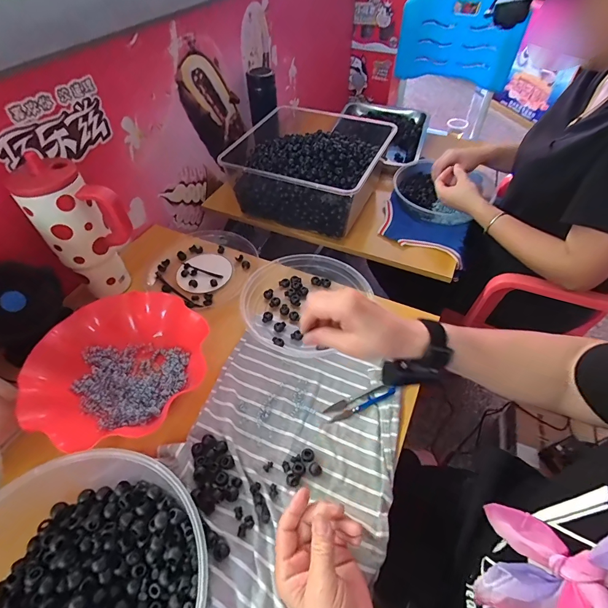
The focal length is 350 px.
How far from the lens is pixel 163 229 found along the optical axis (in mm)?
744

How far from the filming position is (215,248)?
68.3cm

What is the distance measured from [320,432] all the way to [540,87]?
256.0 cm

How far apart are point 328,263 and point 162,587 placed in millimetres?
469

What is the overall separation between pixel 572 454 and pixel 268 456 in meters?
0.709

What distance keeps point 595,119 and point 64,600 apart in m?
0.893

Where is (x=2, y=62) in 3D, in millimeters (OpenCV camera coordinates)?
(-585, -468, 683)

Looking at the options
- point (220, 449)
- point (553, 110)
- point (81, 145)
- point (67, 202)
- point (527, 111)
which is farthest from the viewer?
point (527, 111)

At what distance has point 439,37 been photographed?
1.164 metres

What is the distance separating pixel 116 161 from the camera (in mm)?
624

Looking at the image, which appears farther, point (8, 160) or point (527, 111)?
point (527, 111)

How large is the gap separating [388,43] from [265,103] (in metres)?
0.826

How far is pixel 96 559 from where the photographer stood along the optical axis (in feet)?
1.079

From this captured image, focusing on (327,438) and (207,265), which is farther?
(207,265)

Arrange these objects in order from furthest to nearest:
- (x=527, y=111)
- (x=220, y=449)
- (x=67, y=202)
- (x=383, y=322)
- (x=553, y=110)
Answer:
(x=527, y=111) → (x=553, y=110) → (x=67, y=202) → (x=220, y=449) → (x=383, y=322)

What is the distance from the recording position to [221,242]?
68.6 centimetres

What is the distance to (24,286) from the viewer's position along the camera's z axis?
516 millimetres

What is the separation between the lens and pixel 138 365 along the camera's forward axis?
1.694 feet

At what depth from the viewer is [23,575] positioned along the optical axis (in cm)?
32.8

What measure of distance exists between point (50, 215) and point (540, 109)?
9.144 ft

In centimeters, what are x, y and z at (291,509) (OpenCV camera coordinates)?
(-1.2, 20.3, 34.8)

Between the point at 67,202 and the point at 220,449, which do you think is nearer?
the point at 220,449

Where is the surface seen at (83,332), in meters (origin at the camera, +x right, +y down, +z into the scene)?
(-0.318, 0.041, 0.508)
